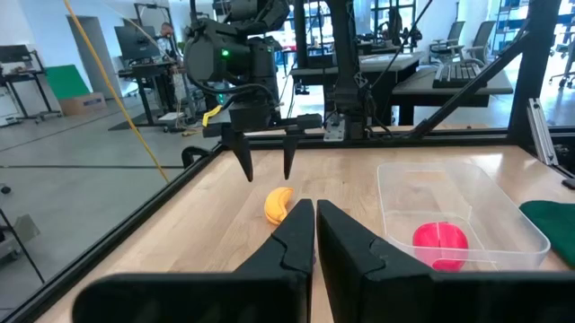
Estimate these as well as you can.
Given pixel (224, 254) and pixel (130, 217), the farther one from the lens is pixel (130, 217).
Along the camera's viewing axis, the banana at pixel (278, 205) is 46.2 cm out.
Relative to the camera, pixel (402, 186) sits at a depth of 53.5 cm.
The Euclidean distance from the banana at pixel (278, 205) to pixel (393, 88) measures 81.6 cm.
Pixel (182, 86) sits 466.3 cm from the camera.
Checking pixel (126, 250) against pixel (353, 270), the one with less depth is pixel (353, 270).
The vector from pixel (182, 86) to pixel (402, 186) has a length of 473.6 cm.
